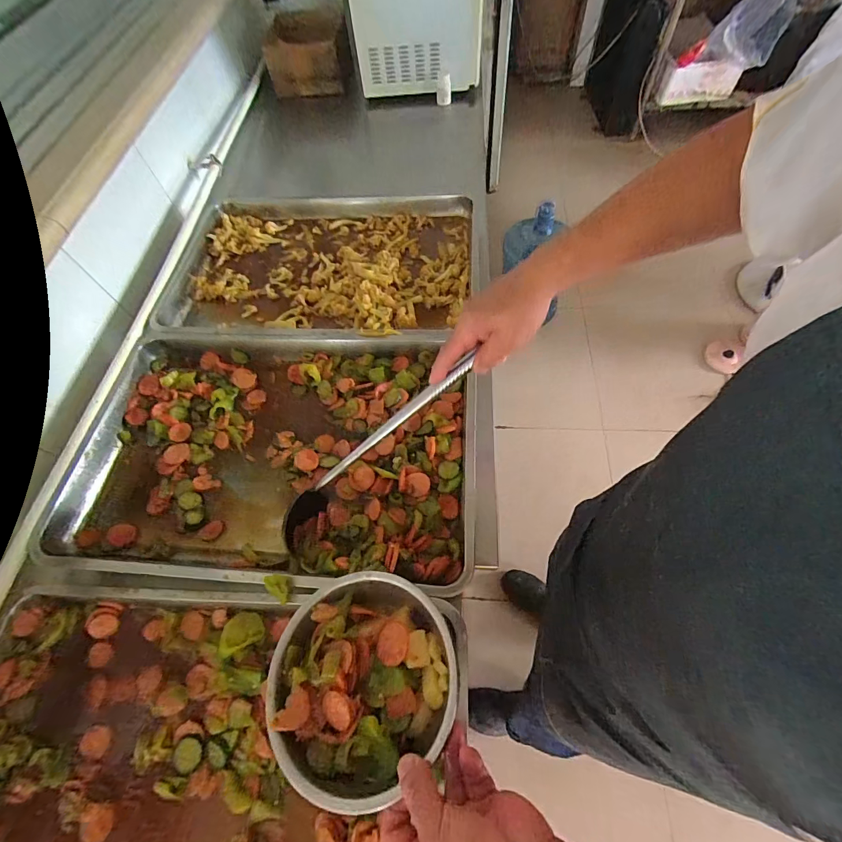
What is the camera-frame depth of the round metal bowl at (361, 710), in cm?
37.2
